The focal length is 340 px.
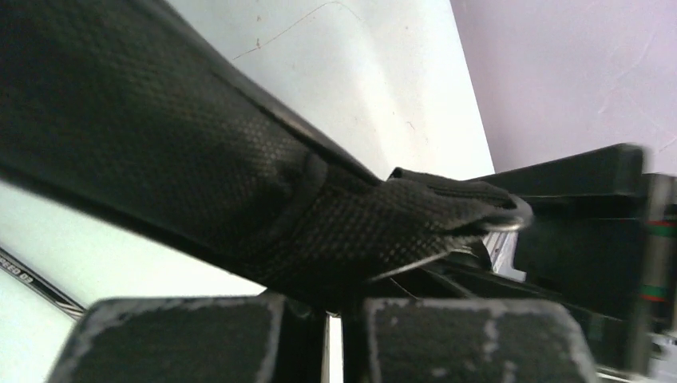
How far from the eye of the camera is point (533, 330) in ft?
0.106

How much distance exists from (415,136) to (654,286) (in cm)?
33.3

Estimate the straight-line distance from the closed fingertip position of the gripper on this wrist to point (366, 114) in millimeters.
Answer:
246

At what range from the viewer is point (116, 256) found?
0.204 m

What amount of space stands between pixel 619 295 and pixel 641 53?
1.675 ft

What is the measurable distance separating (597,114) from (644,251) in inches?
20.91

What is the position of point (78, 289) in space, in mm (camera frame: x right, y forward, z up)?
(-147, 190, -54)

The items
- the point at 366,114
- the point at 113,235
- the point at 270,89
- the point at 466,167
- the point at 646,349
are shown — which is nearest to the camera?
the point at 646,349

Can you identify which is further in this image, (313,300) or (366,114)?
(366,114)

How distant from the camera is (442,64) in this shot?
49.7 centimetres

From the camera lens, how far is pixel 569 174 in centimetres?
15.4

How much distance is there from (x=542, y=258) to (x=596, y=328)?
0.193 ft

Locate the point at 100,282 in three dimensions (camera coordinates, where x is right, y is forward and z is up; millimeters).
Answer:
(-139, 198, -52)

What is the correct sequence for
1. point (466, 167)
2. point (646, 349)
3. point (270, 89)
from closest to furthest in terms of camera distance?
point (646, 349), point (270, 89), point (466, 167)

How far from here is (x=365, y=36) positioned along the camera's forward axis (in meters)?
0.368

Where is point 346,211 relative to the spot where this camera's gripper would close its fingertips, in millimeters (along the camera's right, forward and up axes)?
(3, -75, 14)

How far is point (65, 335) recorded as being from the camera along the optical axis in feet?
0.613

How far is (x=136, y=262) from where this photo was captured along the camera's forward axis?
0.211 meters

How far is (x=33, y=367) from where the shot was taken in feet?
0.583

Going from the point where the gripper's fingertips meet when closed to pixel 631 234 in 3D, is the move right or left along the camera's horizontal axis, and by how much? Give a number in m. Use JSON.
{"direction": "right", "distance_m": 0.119}

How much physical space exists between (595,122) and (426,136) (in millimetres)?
315

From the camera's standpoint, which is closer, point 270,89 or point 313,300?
point 313,300

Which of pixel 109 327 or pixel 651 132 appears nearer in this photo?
pixel 109 327

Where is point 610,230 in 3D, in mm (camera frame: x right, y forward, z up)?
(117, 147, -16)

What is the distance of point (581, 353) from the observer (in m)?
0.032

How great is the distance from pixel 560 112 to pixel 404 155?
0.342 metres

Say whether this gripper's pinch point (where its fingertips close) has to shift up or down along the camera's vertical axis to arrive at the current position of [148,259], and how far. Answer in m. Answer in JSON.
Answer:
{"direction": "down", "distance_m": 0.025}
